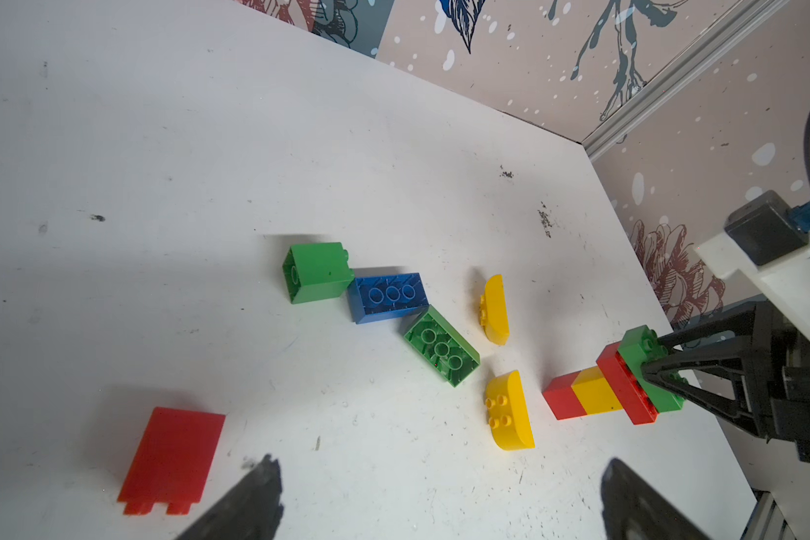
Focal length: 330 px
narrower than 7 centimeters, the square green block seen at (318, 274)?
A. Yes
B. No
A
